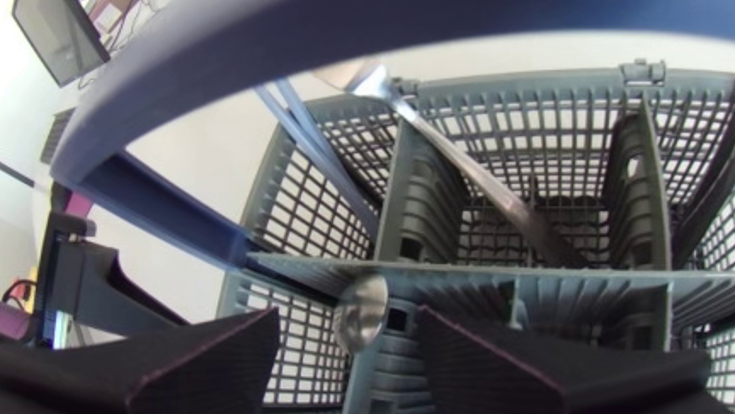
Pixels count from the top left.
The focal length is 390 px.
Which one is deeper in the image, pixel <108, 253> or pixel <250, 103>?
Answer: Pixel <250, 103>.
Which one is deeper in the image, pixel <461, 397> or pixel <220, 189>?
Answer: Pixel <220, 189>.
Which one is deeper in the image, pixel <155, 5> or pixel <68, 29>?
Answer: Pixel <155, 5>.
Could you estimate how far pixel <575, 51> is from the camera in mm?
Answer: 254 mm.
